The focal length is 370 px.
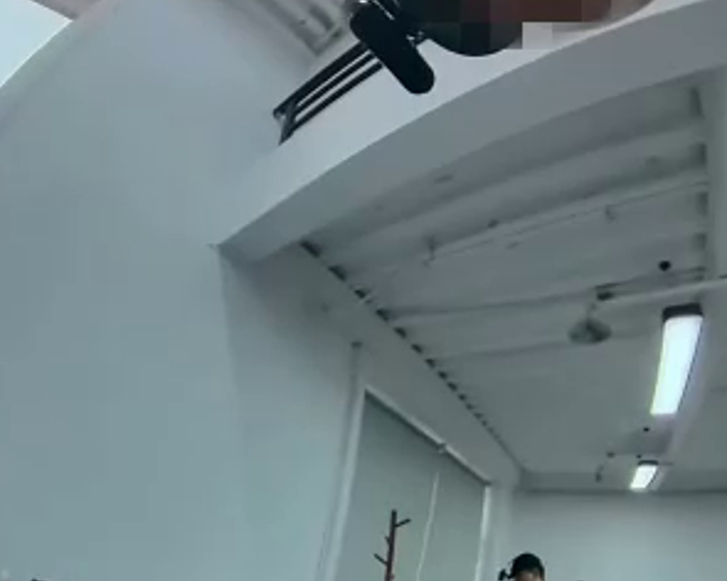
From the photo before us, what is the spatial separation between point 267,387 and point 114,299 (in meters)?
0.981

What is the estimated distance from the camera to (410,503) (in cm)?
330.5

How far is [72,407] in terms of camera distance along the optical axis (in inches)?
42.77

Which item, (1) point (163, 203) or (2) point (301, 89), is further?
(2) point (301, 89)

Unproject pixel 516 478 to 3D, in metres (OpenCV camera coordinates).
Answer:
(2.719, 2.882, 5.933)

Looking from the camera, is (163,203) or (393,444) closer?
(163,203)

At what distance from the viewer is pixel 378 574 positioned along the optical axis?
105.24 inches

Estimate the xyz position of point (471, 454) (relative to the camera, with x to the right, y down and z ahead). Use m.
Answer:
(1.401, 1.861, 4.414)

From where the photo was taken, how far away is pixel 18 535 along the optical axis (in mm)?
725

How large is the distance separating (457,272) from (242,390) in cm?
156.3

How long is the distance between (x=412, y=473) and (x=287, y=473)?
6.079 ft

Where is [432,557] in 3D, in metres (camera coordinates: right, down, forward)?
(0.969, 2.770, 3.565)

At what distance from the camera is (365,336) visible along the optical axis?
9.640ft

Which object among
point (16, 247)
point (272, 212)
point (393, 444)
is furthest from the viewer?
point (393, 444)

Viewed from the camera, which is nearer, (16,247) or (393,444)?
(16,247)

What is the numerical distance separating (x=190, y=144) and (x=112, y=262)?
0.988m

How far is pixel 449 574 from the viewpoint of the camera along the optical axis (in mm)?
3914

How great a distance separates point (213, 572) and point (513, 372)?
3.063 m

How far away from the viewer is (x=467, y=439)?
4.308 metres

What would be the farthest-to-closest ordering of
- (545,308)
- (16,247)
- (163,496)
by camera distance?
1. (545,308)
2. (163,496)
3. (16,247)

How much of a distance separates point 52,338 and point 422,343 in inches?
111.75

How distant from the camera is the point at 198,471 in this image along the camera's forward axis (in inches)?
58.04

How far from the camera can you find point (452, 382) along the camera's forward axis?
3.906 metres
